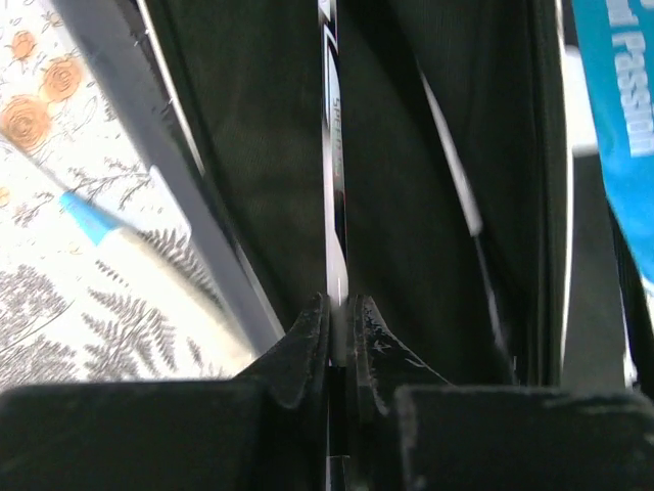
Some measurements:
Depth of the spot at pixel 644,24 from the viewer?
Roughly 0.235 metres.

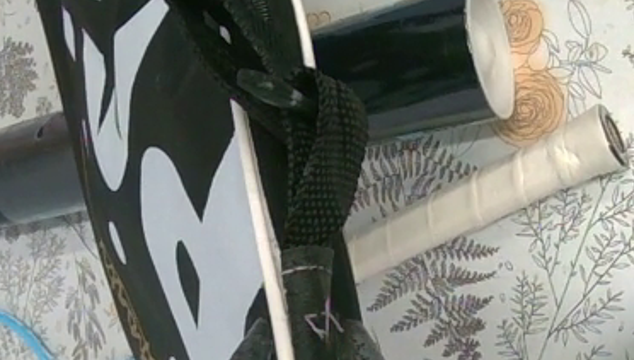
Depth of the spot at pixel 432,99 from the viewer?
Roughly 0.335 metres.

